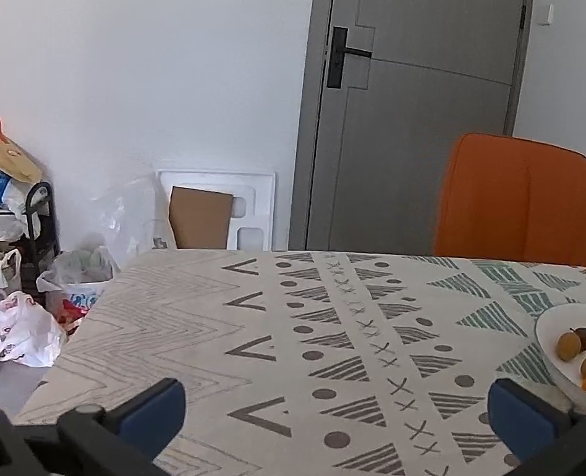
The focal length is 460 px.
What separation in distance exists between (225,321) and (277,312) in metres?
0.05

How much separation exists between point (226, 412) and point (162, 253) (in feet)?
1.01

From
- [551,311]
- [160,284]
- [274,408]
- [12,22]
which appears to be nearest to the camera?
[274,408]

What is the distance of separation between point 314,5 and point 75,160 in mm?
1092

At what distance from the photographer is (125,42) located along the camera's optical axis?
5.094ft

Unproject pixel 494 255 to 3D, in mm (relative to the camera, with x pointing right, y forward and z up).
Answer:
(391, 837, -30)

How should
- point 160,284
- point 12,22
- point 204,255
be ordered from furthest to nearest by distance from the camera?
1. point 12,22
2. point 204,255
3. point 160,284

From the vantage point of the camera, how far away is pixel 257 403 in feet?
1.06

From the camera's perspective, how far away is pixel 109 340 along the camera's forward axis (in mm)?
385

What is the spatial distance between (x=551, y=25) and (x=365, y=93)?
79.6 cm

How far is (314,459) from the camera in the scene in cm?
27.9

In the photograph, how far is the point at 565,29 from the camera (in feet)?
4.40

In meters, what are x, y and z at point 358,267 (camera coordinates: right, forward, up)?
(0.082, 0.567, -0.037)

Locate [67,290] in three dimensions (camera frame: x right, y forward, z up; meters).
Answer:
(-0.813, 1.500, -0.173)

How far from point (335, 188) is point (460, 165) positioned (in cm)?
99.7

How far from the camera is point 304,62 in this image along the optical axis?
1.63 metres

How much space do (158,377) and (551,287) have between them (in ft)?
1.64

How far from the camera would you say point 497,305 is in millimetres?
490

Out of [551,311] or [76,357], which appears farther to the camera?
[551,311]

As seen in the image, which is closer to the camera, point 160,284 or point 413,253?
point 160,284

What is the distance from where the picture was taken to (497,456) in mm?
281

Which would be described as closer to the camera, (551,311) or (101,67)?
(551,311)

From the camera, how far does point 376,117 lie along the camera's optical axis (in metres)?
1.72
